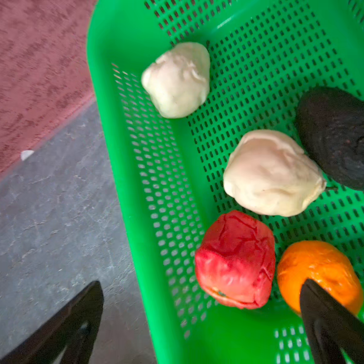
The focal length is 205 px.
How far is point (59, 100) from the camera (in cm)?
34.4
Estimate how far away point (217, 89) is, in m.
0.243
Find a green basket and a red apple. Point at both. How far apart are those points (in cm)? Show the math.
Green basket: at (105, 94), depth ≈ 19.1 cm
Red apple: at (235, 261), depth ≈ 15.5 cm
Offset in the image plane ≈ 17.6 cm
Depth offset = 19.1 - 15.5 = 3.6 cm
Straight-line distance = sqrt(offset in the image plane^2 + depth offset^2) = sqrt(17.6^2 + 3.6^2) = 18.0 cm
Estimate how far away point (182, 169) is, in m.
0.231
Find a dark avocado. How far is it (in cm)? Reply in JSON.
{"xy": [352, 139], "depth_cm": 14.5}
